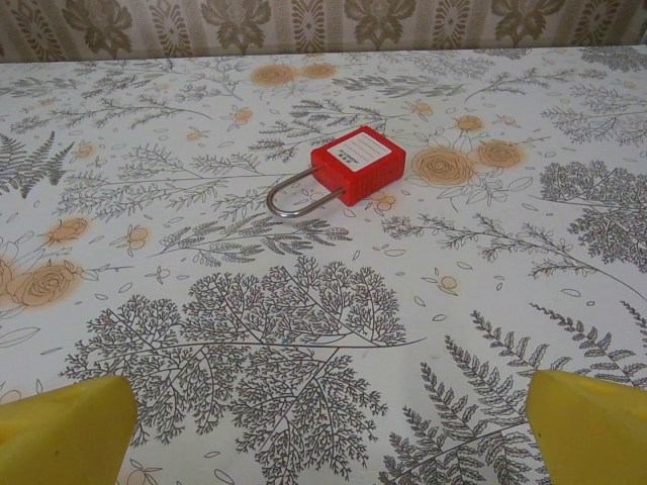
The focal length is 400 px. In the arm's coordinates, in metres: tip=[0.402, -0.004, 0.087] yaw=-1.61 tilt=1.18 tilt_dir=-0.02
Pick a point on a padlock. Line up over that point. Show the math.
Padlock: at (358, 164)
Going straight down, the gripper lands at: (339, 468)
Error right in the picture ~ 0.017 m
Error up in the picture ~ 0.154 m
Picture right, in the arm's axes = (cos(yaw), sin(yaw)) = (cos(-1.61), sin(-1.61)) = (-0.039, -0.999)
Picture up, in the arm's axes = (-sin(yaw), cos(yaw)) = (0.999, -0.039)
Move = error right * picture right + error up * picture up = 0.017 * (-0.039, -0.999) + 0.154 * (0.999, -0.039) = (0.153, -0.023) m
New position = tip + move = (0.402, -0.004) + (0.153, -0.023) = (0.555, -0.027) m
Length of the move = sqrt(0.153**2 + (-0.023)**2) = 0.155 m
Already lined up (within 0.02 m)? 0.155 >= 0.02, so no
